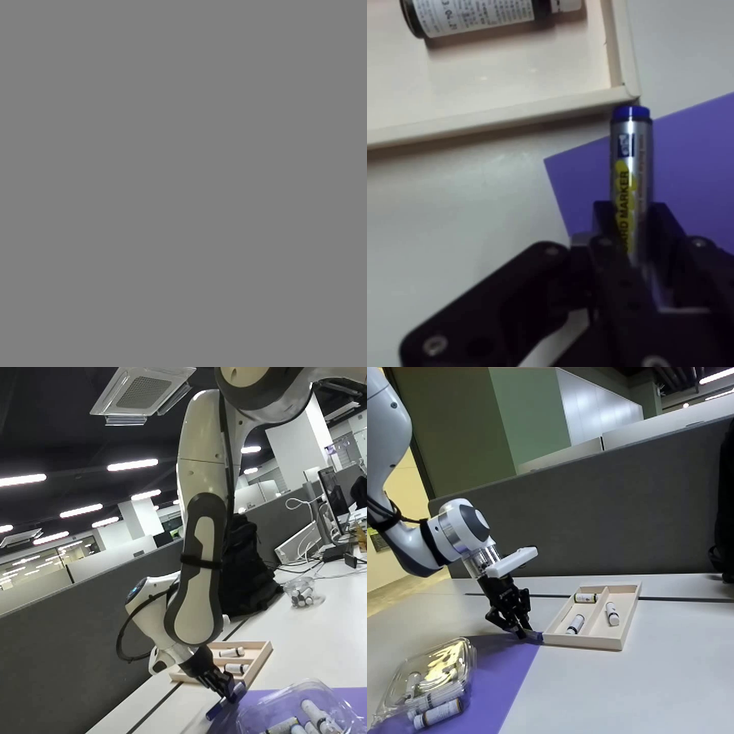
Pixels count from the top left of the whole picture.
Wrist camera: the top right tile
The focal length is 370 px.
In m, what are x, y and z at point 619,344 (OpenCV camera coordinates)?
(0.014, 0.032, 0.074)

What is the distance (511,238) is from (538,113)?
0.06 m

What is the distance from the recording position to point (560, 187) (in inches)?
7.18

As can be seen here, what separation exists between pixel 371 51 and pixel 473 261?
11.5 cm

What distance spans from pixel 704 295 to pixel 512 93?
0.13 meters

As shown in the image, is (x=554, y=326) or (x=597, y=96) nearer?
(x=554, y=326)

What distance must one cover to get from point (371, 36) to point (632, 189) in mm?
147

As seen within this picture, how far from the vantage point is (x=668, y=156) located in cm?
18.2

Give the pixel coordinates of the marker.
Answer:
(631, 147)

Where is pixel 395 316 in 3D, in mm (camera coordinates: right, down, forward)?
(-77, 66, 189)

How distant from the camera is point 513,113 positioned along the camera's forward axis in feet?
0.52

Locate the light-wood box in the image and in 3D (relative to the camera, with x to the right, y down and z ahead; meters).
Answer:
[440,129], at (-0.047, -0.023, 0.160)

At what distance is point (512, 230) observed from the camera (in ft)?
0.61

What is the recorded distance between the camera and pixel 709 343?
0.08m

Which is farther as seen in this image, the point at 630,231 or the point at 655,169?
the point at 655,169

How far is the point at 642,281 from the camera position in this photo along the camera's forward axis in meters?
0.10

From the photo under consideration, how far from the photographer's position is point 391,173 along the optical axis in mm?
189

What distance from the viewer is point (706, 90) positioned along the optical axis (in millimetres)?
182

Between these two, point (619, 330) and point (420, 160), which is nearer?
point (619, 330)
